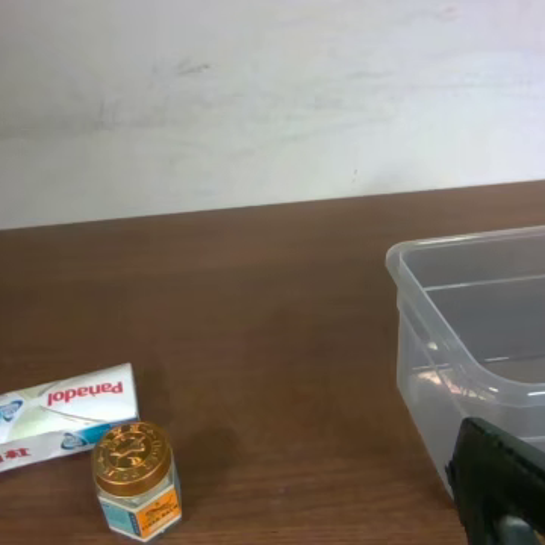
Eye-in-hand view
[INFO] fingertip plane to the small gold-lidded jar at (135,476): 4 in
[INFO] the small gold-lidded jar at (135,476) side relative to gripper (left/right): left
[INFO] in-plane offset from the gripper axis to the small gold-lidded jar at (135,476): 2 in to the left and 5 in down
